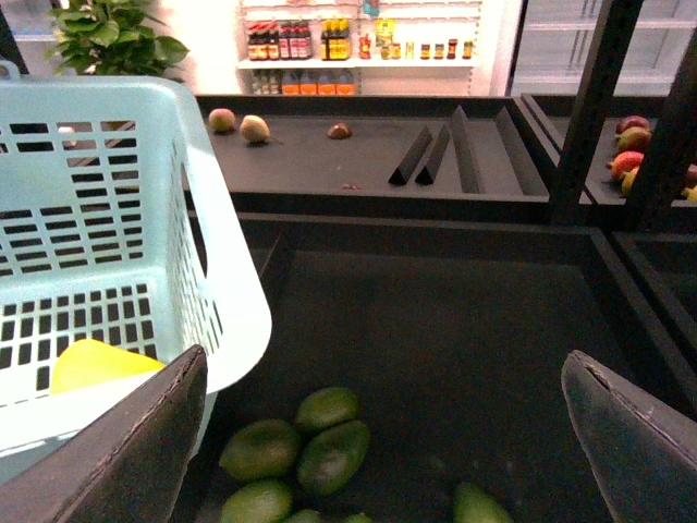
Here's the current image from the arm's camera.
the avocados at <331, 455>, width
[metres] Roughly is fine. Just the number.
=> 0.06
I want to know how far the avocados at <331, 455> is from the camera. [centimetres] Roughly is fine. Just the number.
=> 46
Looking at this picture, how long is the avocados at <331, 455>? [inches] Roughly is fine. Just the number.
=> 4
